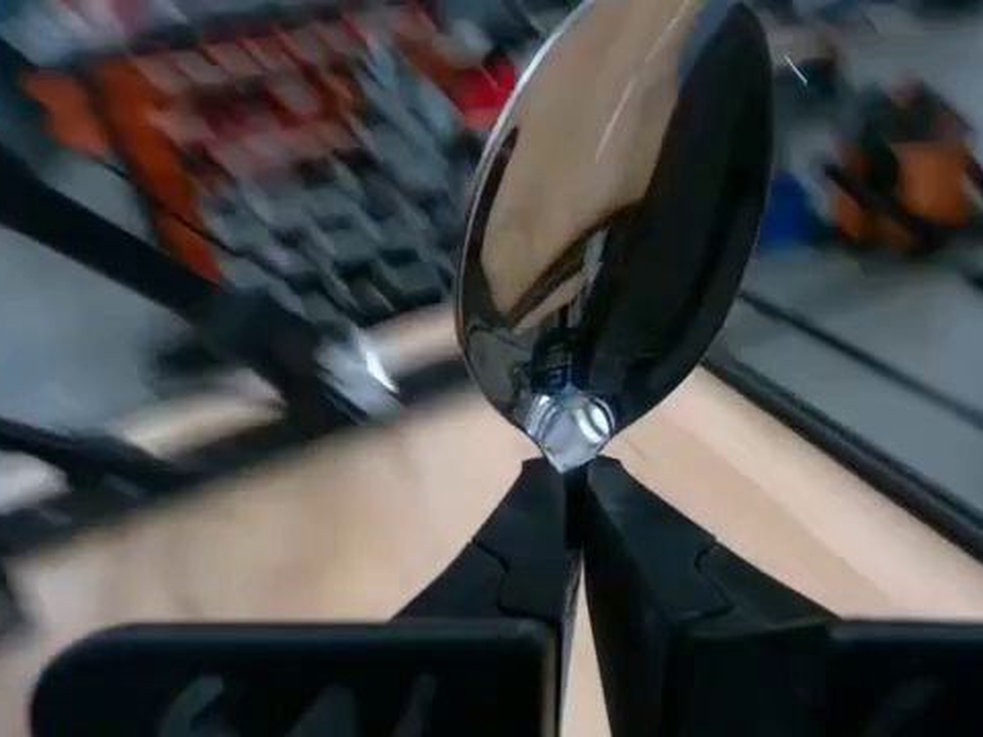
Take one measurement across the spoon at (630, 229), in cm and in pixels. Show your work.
Actual size: about 4.5 cm
Endpoints: (478, 173), (741, 271)
Apparent size = sqrt((741 - 478)^2 + (271 - 173)^2) = 281 px
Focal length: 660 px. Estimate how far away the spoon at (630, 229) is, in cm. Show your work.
Distance from the camera = focal length * actual size / apparent size = 660 * 4.5 / 281 = 10.6 cm
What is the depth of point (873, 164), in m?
2.277
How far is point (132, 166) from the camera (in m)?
2.056
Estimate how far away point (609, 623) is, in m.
0.080
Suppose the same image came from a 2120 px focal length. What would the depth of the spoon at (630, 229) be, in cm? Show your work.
Distance from the camera = focal length * actual size / apparent size = 2120 * 4.5 / 281 = 34.0 cm
